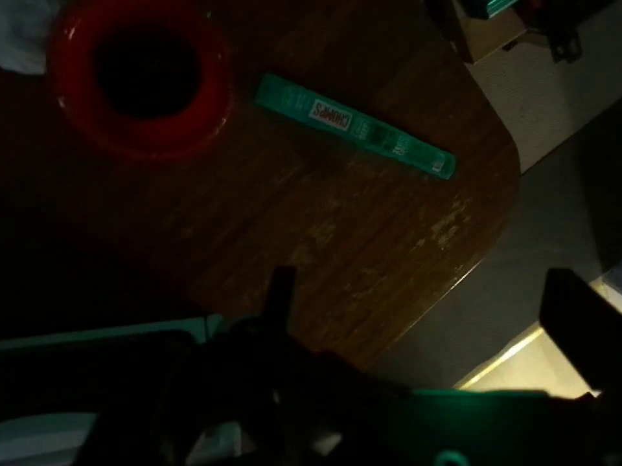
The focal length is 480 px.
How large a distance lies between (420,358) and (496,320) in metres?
0.335

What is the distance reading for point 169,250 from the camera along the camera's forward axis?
538 mm

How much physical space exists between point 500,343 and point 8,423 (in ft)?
6.144

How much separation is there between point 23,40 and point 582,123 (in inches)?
61.46

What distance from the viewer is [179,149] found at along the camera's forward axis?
449 millimetres

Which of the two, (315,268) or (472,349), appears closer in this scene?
(315,268)

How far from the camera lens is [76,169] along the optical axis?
472 millimetres

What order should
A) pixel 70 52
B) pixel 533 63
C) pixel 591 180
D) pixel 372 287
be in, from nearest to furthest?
pixel 70 52, pixel 372 287, pixel 533 63, pixel 591 180

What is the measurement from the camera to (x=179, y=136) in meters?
0.451

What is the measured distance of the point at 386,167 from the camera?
22.14 inches

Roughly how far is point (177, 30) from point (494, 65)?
110.3cm

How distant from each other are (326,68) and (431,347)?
1526 millimetres

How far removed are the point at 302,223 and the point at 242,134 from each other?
130 millimetres

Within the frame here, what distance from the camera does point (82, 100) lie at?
0.419 m

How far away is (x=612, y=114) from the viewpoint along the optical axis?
59.55 inches

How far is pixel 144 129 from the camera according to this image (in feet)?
1.475

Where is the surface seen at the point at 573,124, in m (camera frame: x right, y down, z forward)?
(0.830, -0.344, 1.477)

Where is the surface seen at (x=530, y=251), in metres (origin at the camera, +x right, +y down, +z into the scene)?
(0.808, 0.068, 1.718)

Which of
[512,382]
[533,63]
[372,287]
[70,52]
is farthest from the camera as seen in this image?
[512,382]

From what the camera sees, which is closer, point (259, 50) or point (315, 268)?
point (259, 50)

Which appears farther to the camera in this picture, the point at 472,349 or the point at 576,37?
the point at 472,349

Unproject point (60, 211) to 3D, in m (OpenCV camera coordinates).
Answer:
(-0.250, -0.022, 0.486)

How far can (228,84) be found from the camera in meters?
0.437
